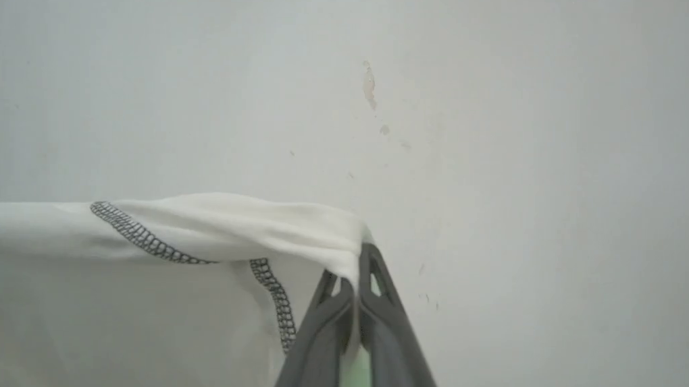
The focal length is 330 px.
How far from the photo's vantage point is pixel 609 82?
1.671ft

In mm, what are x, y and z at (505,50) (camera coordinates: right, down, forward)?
(260, -229, 556)

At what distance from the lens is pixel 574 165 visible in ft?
1.715

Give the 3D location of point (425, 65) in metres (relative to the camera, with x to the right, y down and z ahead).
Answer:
(0.135, -0.213, 0.583)

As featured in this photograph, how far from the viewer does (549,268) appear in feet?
1.647

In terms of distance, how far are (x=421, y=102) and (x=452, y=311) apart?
362mm

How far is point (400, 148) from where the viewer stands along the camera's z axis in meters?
0.595

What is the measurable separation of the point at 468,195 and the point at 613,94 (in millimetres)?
262

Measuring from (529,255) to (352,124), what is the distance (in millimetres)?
373

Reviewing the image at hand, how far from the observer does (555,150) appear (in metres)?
0.532

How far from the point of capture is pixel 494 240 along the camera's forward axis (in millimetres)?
531

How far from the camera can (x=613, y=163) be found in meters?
0.503

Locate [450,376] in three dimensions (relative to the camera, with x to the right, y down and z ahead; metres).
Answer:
(0.182, 0.315, 0.530)

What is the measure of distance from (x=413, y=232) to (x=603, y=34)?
0.419m

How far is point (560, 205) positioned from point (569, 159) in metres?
0.076

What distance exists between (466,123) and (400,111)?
11.4 cm

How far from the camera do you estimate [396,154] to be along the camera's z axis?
0.596 meters

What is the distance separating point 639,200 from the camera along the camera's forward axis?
482 mm
